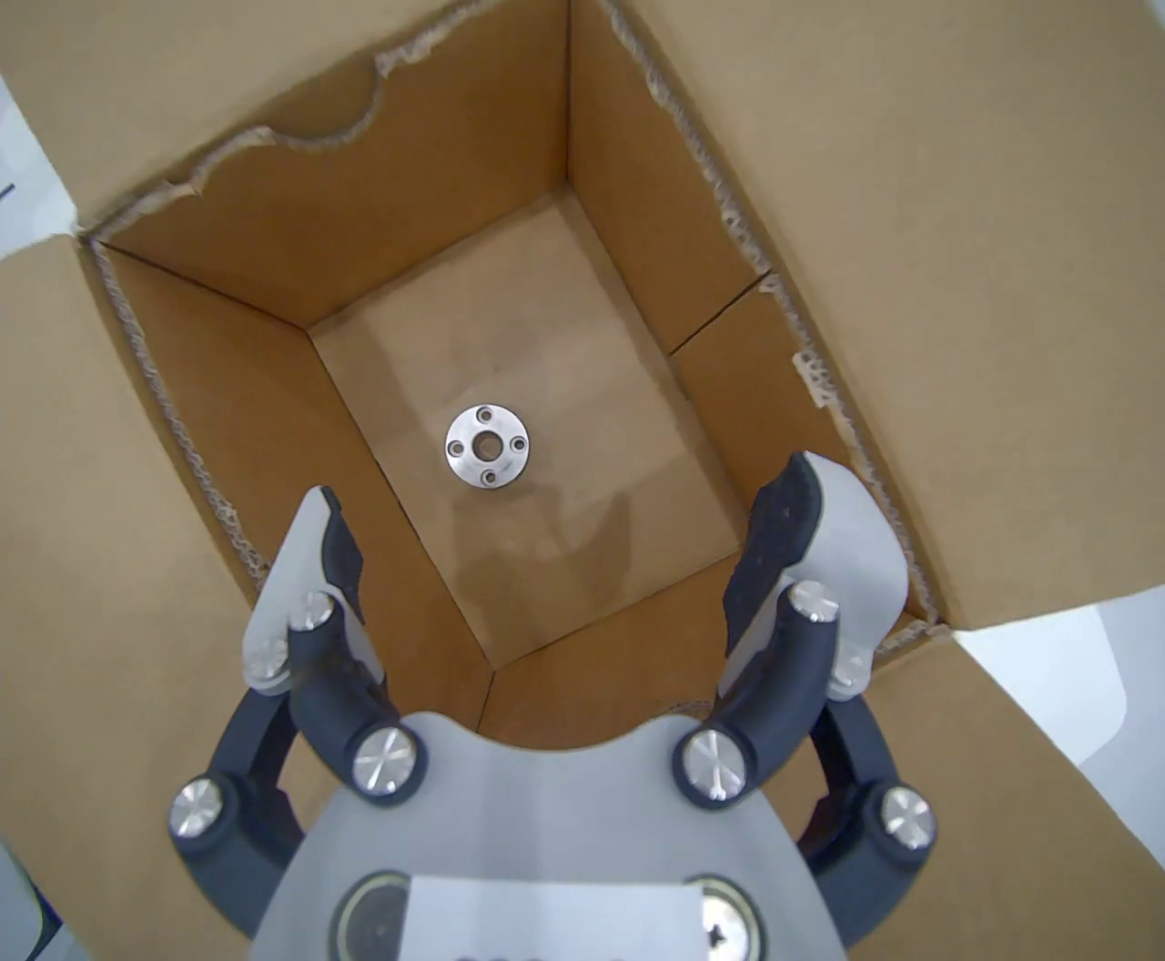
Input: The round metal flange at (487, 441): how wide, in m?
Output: 0.057 m.
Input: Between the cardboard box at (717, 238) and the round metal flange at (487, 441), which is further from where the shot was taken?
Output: The round metal flange.
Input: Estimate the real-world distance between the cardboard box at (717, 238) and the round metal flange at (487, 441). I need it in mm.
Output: 188 mm.
